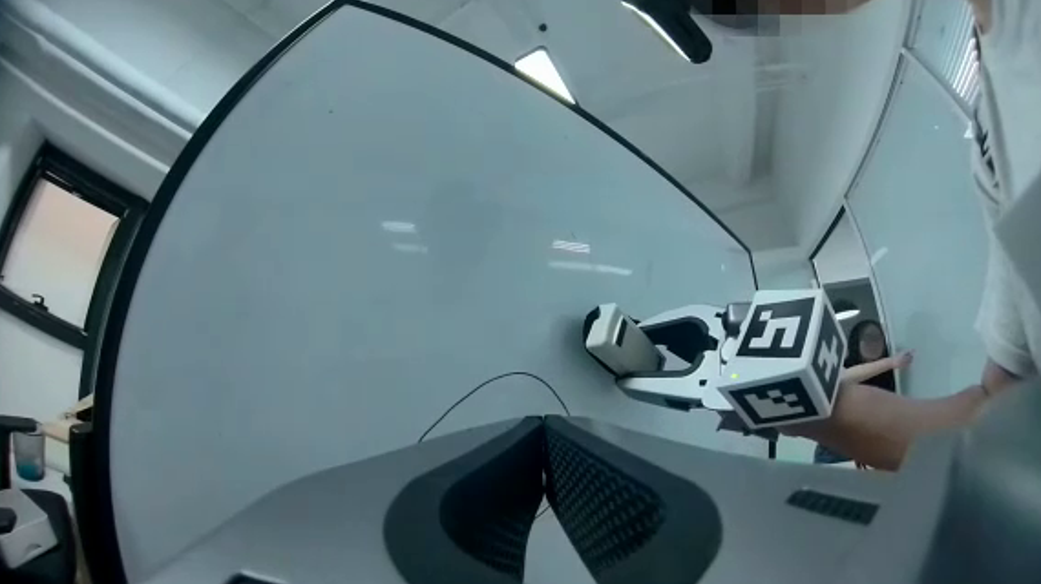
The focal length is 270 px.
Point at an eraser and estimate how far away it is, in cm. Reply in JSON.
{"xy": [621, 340], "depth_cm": 25.7}
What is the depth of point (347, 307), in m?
0.186
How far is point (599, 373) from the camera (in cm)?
31.0
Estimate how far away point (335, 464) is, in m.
0.151
